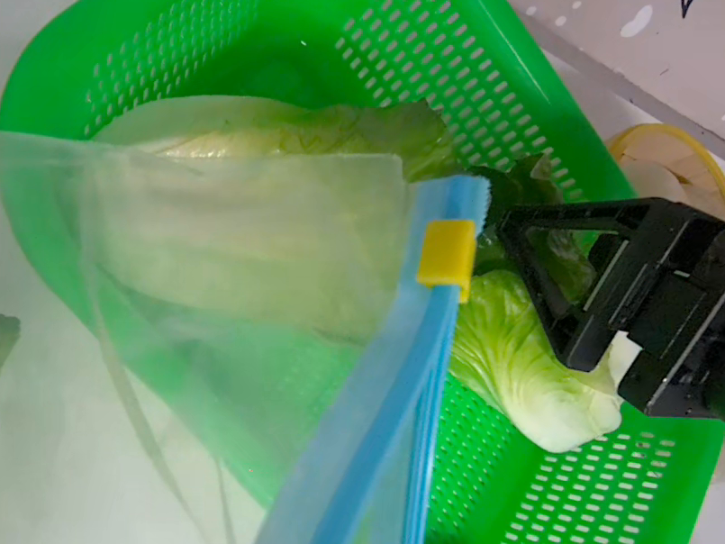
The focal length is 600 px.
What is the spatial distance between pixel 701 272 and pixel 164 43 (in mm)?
228

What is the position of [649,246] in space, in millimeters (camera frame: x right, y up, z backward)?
(96, 7, -233)

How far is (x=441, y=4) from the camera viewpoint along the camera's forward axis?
350 mm

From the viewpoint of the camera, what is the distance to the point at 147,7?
23.7cm

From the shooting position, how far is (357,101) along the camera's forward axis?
0.400 m

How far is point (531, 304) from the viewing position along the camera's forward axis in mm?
292

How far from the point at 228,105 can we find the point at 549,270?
159 mm

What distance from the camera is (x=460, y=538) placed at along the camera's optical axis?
389 millimetres

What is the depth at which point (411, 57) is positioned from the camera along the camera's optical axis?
0.373 m

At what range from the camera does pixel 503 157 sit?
1.263ft

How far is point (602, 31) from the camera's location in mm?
587

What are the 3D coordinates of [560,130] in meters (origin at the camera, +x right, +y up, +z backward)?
(0.103, 0.071, -0.365)

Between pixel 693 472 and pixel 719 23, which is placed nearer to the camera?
pixel 693 472

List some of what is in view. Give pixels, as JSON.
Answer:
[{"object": "small yellow slider", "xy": [447, 252]}]

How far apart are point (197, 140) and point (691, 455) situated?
12.82 inches

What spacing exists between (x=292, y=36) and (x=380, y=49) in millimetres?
53
